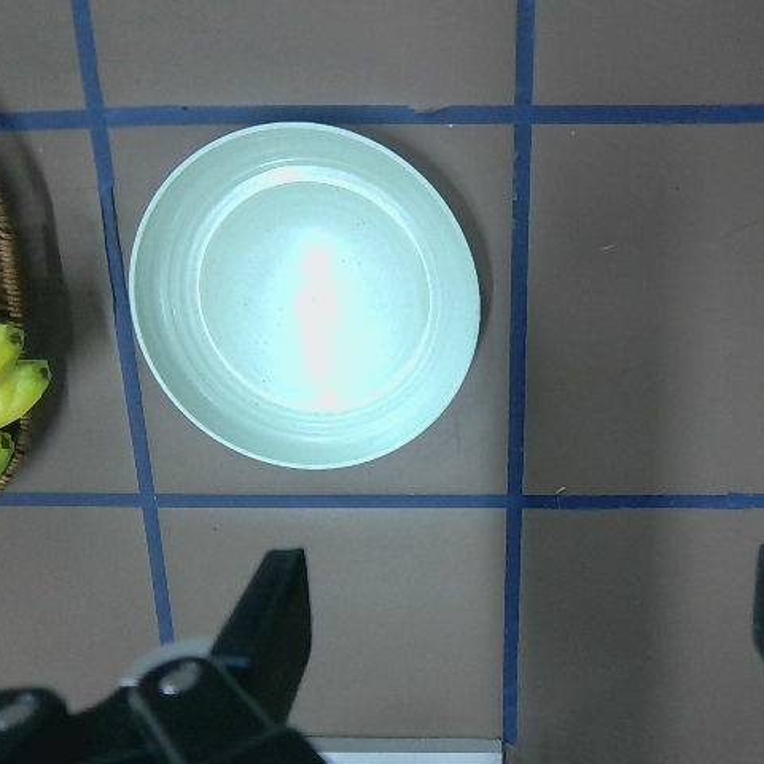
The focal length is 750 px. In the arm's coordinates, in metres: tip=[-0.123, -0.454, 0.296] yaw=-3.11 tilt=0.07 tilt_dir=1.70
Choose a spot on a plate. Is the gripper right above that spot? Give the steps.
Plate: at (303, 285)
Where the gripper would land: (503, 307)
Offset right in the picture ≈ -0.118 m
Offset up in the picture ≈ 0.017 m
Picture right, in the arm's axes = (cos(yaw), sin(yaw)) = (cos(-3.11), sin(-3.11)) = (-1.000, -0.032)
Picture up, in the arm's axes = (-sin(yaw), cos(yaw)) = (0.032, -1.000)
Move = offset right × picture right + offset up × picture up = -0.118 × (-1.000, -0.032) + 0.017 × (0.032, -1.000) = (0.119, -0.013) m
Target = tip + move = (-0.123, -0.454) + (0.119, -0.013) = (-0.004, -0.467) m
Length of the move = √(0.119² + (-0.013)²) = 0.120 m
Lined up (within 0.02 m)? 0.120 ≥ 0.02, so no
